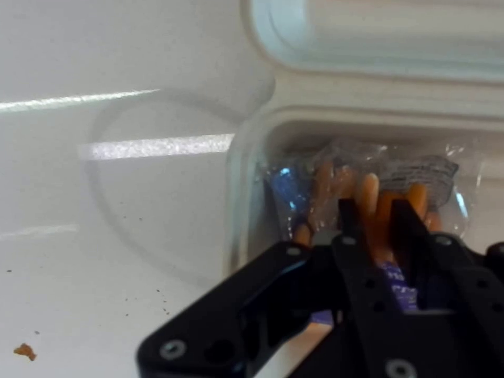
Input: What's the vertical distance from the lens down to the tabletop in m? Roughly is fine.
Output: The camera is at 0.19 metres.
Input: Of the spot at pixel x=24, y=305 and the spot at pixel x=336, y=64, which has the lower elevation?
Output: The spot at pixel x=24, y=305 is lower.
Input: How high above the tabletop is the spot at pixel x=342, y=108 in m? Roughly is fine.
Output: Its height is 0.04 metres.
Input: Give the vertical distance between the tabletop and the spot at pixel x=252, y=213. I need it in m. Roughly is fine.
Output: Its height is 0.04 metres.
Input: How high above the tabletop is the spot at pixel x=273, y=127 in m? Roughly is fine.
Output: It's 0.04 metres up.
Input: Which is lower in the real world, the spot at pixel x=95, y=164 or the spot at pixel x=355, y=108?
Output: The spot at pixel x=95, y=164 is lower.
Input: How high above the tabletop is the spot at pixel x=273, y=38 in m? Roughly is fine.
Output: Its height is 0.04 metres.
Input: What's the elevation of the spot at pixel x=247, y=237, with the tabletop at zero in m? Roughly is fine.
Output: It's 0.04 metres up.
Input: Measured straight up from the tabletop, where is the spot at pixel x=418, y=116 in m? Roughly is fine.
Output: It's 0.04 metres up.
